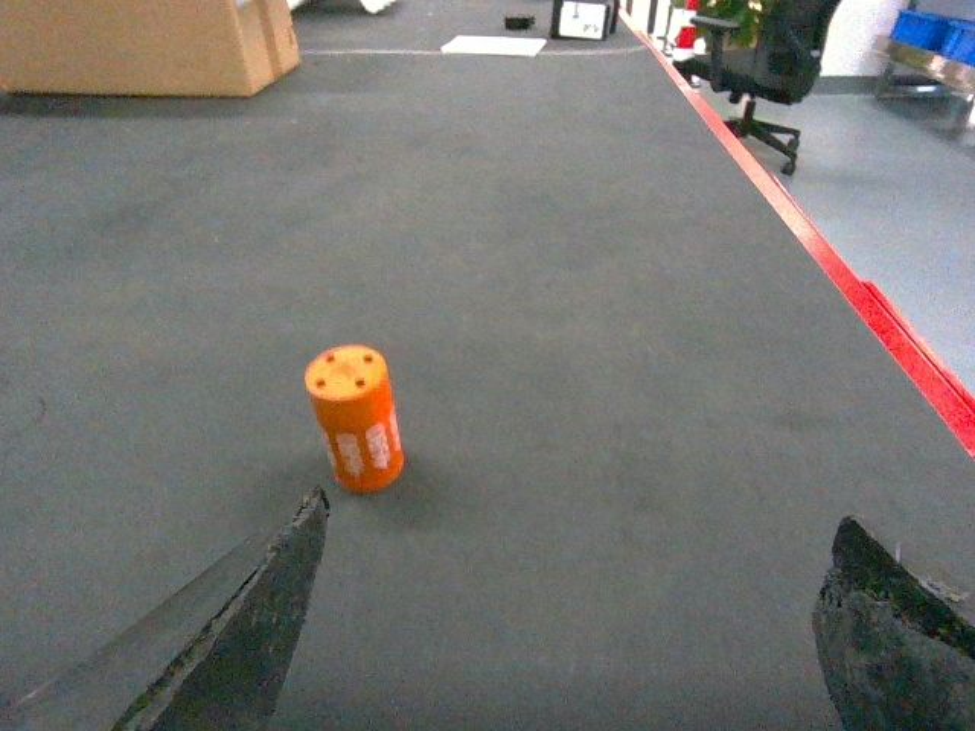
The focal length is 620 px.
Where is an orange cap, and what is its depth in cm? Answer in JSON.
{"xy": [352, 418], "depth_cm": 33.6}
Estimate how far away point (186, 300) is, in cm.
55.5
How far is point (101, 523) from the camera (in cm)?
36.1
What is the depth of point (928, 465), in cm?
39.6
